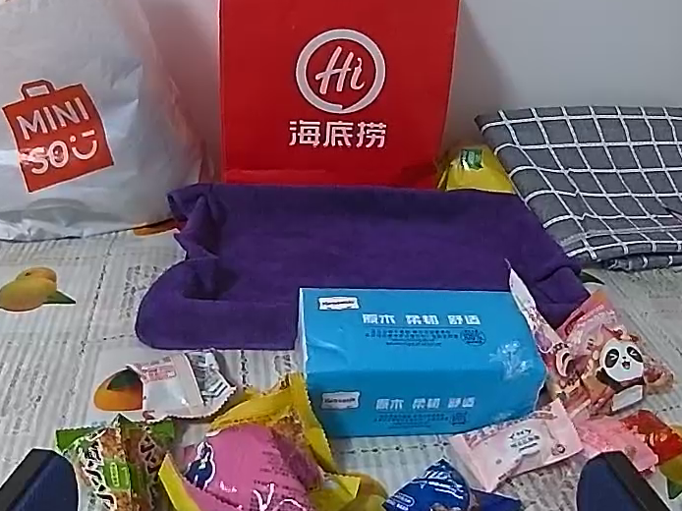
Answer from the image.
Ranking the objects by how close they appear to the image's bottom edge, closest first, does the panda rank above the green packet located at (123, 467)? no
With y growing downward, would a filter keeping objects whose y is greater than the y of the panda keep the small blue packet located at (446, 500)? yes
If the picture were rotated 270 degrees clockwise, would the panda appear above or below the small blue packet located at (446, 500)? above
Rotate the picture 90 degrees anticlockwise: which edge, top or bottom, is the panda now closer to? top
If I put my fingers on the left side of the green packet located at (123, 467), from the camera's view, are they between the green packet located at (123, 467) and the small blue packet located at (446, 500)? no
